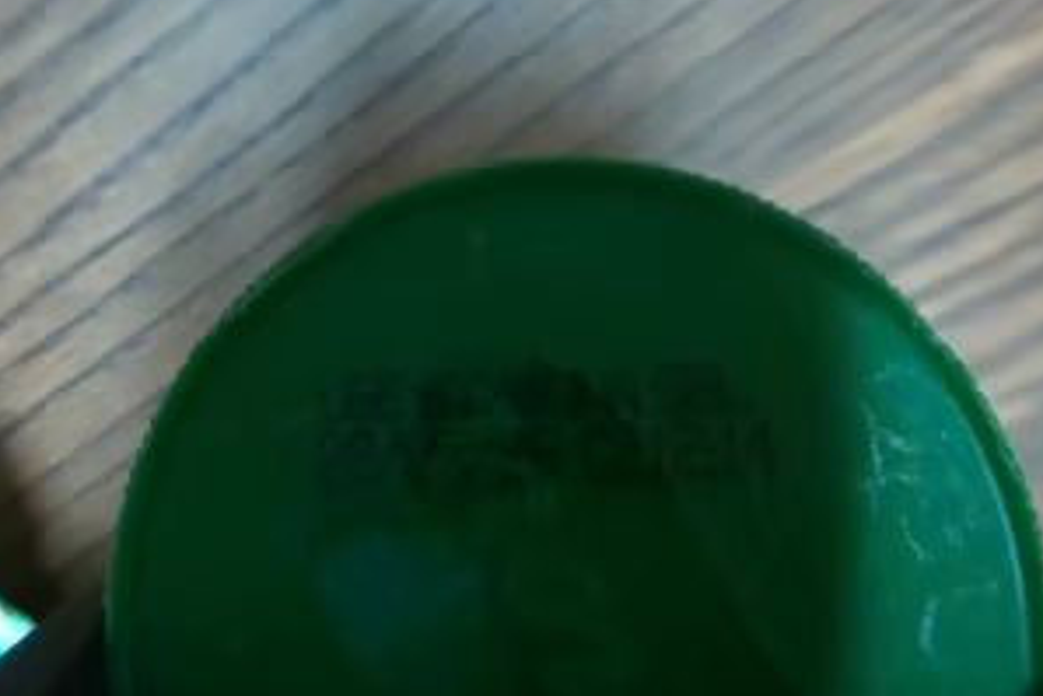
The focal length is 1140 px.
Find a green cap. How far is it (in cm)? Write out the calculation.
Location: (582, 592)
Edge pixels: (124, 514), (1030, 514)
Size in pixels = 1030 − 124 = 906 px
Real size ≈ 6.0 cm
Distance from the camera = focal length × real size / size in pixels = 1140 × 6.0 / 906 = 7.5 cm
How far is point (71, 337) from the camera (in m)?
0.18
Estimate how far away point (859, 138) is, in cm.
17.8
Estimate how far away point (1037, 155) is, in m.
0.18
